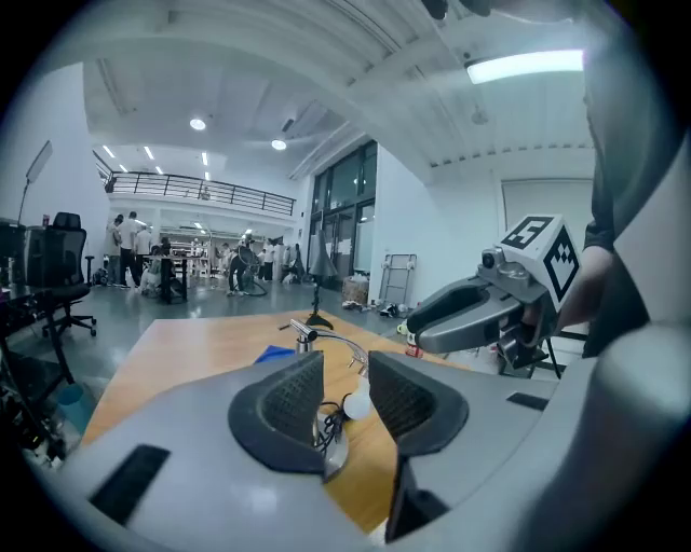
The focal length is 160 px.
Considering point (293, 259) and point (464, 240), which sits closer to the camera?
point (464, 240)

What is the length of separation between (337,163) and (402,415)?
241.06 inches

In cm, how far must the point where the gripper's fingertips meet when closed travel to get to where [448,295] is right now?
14.8

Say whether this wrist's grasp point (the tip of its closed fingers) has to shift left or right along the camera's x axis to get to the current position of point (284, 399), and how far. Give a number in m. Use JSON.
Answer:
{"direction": "left", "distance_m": 0.036}

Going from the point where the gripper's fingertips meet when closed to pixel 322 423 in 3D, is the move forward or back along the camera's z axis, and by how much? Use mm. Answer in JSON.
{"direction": "forward", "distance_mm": 153}

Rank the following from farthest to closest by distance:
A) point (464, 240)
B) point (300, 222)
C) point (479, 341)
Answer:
point (300, 222), point (464, 240), point (479, 341)

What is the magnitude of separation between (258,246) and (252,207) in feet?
5.06

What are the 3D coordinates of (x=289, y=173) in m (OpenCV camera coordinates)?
(-2.175, -3.936, 5.562)

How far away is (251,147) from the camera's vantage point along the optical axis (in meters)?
4.04

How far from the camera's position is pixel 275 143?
161.14 inches

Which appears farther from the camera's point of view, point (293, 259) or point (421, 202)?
point (293, 259)

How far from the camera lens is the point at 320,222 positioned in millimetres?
5426

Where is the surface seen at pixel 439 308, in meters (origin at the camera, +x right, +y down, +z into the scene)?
(0.118, 0.044, 0.186)

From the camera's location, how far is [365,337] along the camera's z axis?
76.2 cm

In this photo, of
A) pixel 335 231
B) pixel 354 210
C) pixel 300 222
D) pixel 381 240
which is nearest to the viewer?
pixel 381 240

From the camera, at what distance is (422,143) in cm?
183.9

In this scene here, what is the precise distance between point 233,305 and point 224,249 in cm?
361.6

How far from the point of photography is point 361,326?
234.0cm

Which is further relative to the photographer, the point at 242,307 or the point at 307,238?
the point at 307,238

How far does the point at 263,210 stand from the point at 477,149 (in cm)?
613.7

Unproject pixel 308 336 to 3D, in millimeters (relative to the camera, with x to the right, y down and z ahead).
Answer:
(-45, 75, 184)

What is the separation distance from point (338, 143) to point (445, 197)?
3611mm

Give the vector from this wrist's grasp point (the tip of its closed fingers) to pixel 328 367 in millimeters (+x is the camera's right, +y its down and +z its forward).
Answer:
(-64, 252, 380)

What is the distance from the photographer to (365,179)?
403.5cm

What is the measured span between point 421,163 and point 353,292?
2785 millimetres

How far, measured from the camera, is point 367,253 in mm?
3978

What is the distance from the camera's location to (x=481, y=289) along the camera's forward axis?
0.520 feet
